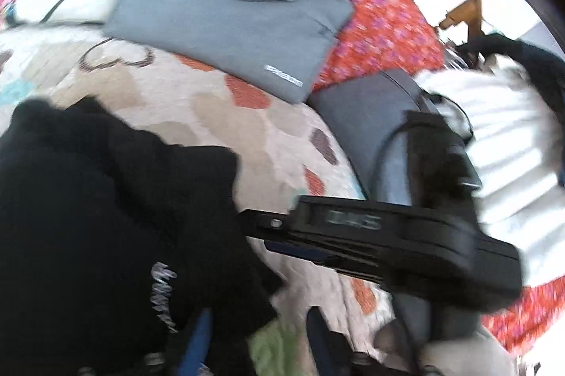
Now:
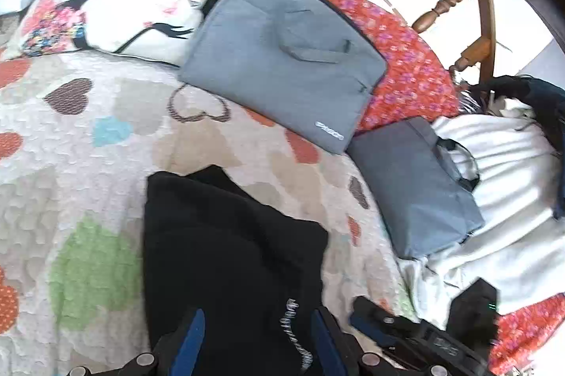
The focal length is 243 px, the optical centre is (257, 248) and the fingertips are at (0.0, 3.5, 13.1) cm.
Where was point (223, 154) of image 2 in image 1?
[125, 94]
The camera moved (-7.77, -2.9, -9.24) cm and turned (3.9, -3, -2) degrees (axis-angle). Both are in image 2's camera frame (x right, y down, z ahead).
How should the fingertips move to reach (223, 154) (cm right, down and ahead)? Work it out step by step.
Match in image 1: (125, 94)
Lens distortion: too large to triangulate
Depth ≈ 30.3 cm
Right of the camera ≈ -4.6 cm
Down from the camera ≈ -12.5 cm
From the fingertips = (right, down, depth) − fingertips = (-4.6, -12.5, 30.3) − (0.0, 3.5, 13.1) = (-4.6, -16.0, 17.2) cm
Would the fingertips close on that exact spot? no
